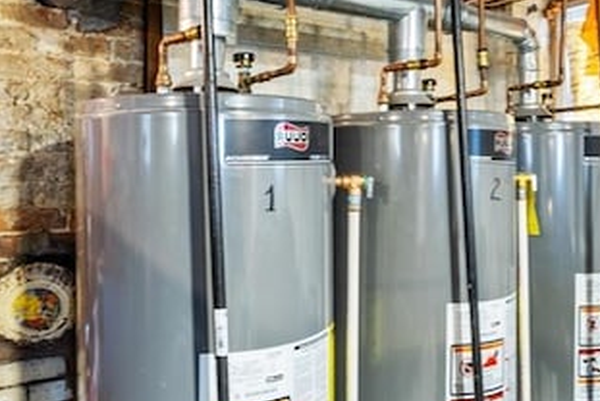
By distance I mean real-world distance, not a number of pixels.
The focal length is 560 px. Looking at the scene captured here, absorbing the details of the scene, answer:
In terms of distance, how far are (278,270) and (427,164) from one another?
1.93 feet

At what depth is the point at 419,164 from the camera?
150cm

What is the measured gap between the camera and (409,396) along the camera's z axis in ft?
4.93

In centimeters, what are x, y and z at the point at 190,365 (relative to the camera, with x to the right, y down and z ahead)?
(-21, 31, 104)

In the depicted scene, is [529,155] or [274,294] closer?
[274,294]

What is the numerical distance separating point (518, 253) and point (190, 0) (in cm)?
118

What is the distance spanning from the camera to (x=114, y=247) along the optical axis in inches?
42.1

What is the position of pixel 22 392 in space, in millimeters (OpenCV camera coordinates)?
(-798, 551, 1517)

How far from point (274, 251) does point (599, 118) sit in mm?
2197

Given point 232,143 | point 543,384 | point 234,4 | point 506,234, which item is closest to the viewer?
point 232,143

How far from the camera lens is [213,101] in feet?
3.24

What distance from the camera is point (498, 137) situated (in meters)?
1.62

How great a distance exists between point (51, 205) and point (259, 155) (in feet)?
2.66

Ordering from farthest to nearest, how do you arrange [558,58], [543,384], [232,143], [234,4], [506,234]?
[558,58] > [543,384] > [506,234] > [234,4] > [232,143]

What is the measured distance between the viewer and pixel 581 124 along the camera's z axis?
2038mm

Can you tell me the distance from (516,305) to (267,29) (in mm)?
1233

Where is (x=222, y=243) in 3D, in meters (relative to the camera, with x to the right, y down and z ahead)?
(-0.14, 0.08, 1.00)

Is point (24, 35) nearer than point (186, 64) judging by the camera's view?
Yes

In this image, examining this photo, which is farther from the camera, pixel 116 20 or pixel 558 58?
pixel 558 58

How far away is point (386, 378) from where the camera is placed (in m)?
1.52

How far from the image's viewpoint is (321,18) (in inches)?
87.1

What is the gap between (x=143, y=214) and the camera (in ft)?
3.45

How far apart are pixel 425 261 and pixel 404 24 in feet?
2.52
